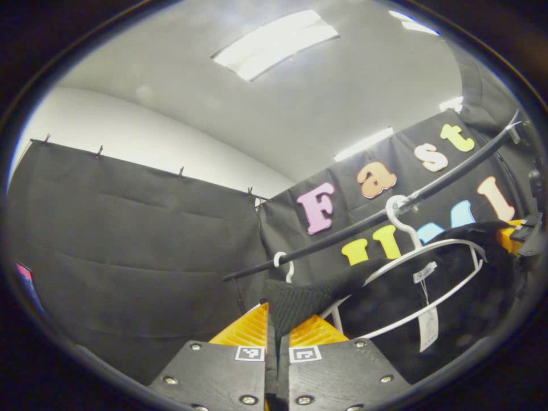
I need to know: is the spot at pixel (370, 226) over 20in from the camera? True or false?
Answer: false
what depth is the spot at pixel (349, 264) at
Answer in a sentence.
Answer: I'd estimate 36in.
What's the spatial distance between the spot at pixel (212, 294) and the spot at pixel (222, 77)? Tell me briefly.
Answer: Approximately 93in.
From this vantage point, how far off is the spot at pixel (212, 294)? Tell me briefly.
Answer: About 32in.
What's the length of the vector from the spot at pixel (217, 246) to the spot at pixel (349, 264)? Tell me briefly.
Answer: 31in or so.
